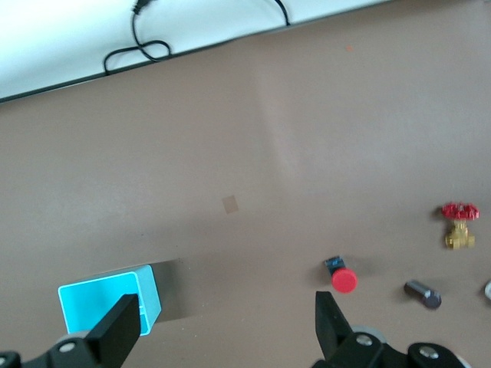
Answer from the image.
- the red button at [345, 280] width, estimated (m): 0.038
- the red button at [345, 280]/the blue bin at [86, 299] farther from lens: blue bin
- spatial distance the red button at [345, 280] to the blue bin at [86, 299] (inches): 18.3
